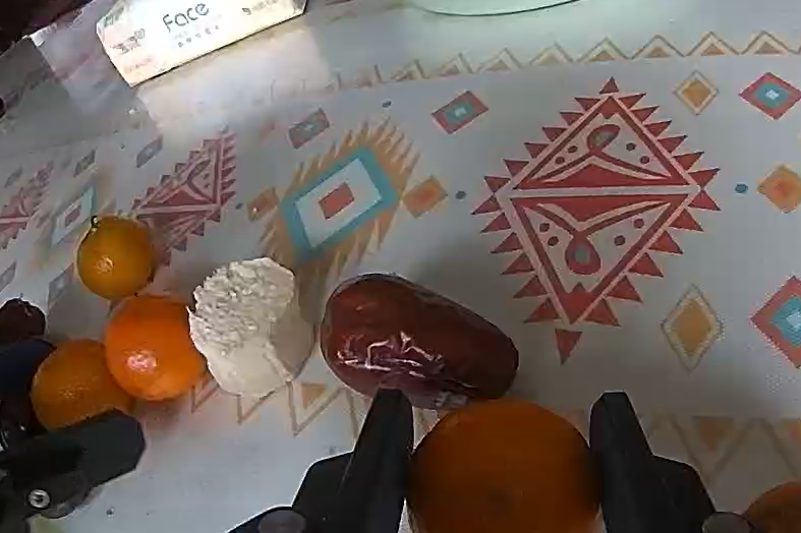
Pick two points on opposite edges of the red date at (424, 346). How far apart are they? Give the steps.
Real span: about 4.8 cm
Opposite edges: (322, 318), (517, 373)
Apparent span = sqrt((517 - 322)^2 + (373 - 318)^2) = 203 px
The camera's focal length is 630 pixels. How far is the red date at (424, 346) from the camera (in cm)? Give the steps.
Distance = focal length * real span / apparent span = 630 * 4.8 / 203 = 14.9 cm
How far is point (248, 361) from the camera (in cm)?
16.0
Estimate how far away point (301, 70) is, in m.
0.30
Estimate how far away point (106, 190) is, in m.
0.29
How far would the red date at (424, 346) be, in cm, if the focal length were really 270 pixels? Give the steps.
Distance = focal length * real span / apparent span = 270 * 4.8 / 203 = 6.4 cm
